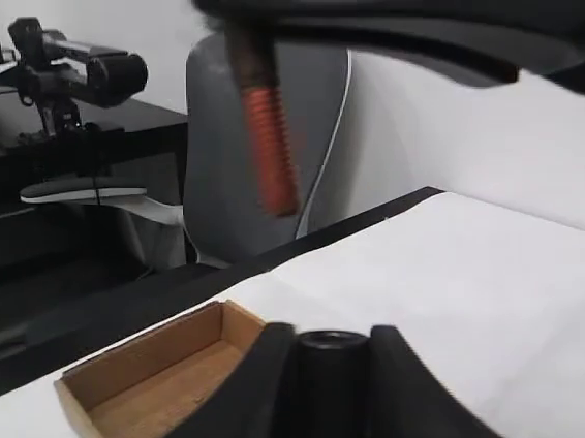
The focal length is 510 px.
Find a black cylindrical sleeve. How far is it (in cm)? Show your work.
Position in the image: (329, 413)
Edge pixels: (294, 412), (368, 414)
Size in the image = sqrt((368 - 294)**2 + (414 - 412)**2) = 74 px
Real size ~ 1.5 cm
Distance = focal length * real size / size in the image = 510 * 1.5 / 74 = 10.3 cm
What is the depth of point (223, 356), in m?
0.465
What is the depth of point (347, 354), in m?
0.101
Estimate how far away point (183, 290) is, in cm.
57.9
